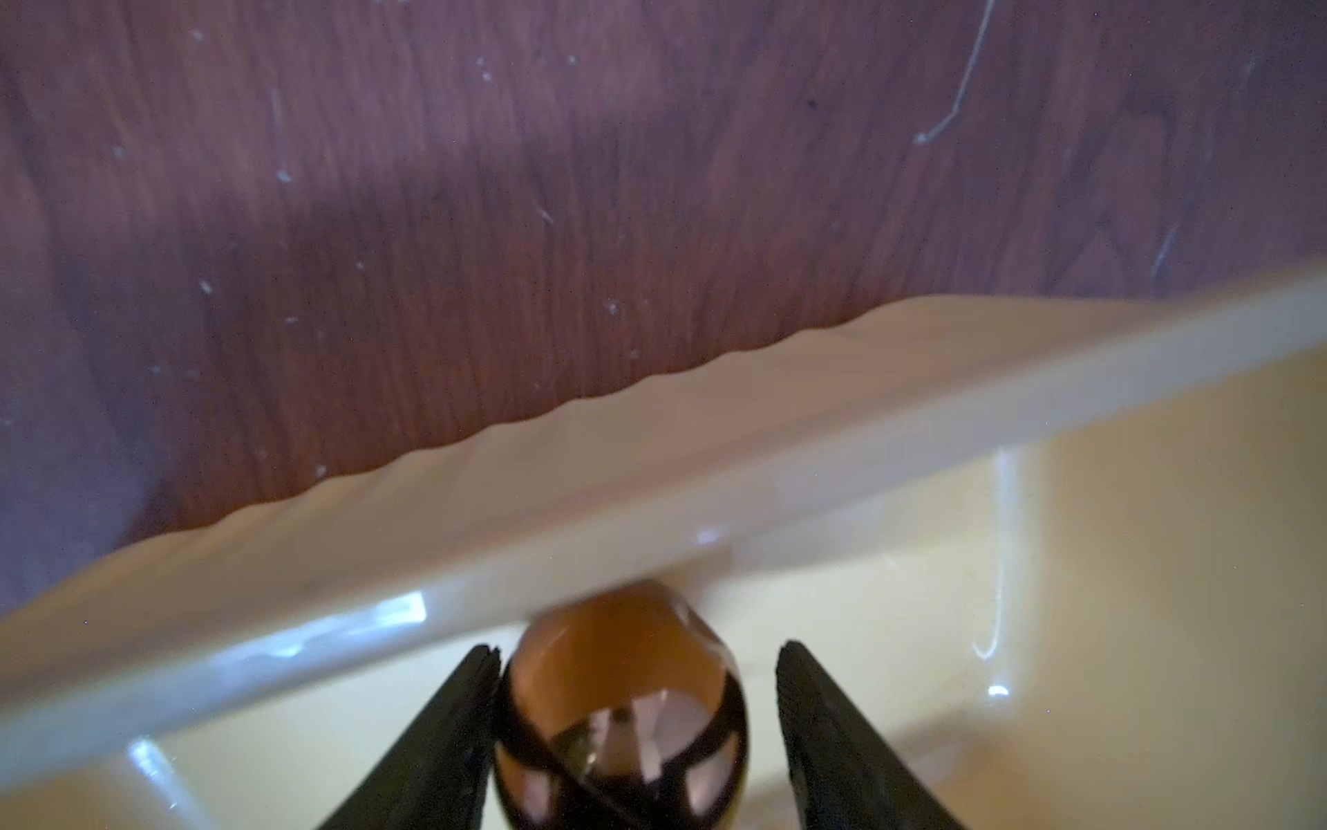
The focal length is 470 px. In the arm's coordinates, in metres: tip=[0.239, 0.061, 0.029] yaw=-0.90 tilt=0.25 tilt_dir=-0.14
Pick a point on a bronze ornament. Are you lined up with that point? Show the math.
Bronze ornament: pixel (620, 717)
Spot straight below the gripper: (645, 673)
Gap right in the image ≈ -0.007 m
Gap up in the image ≈ 0.015 m, after correcting for the viewing angle (in raw pixels, the point is below the landing spot)
Image right, in the arm's axes = (cos(yaw), sin(yaw)) = (cos(-0.90), sin(-0.90)) = (0.622, -0.783)
Image up, in the arm's axes = (-sin(yaw), cos(yaw)) = (0.783, 0.622)
Move = gap right · image right + gap up · image up = -0.007 · (0.622, -0.783) + 0.015 · (0.783, 0.622) = (0.007, 0.015) m
Goal = tip + move = (0.239, 0.061) + (0.007, 0.015) = (0.246, 0.076) m
Length of the move = √(0.007² + 0.015²) = 0.017 m
Lined up (within 0.02 m)? 0.017 < 0.02, so yes
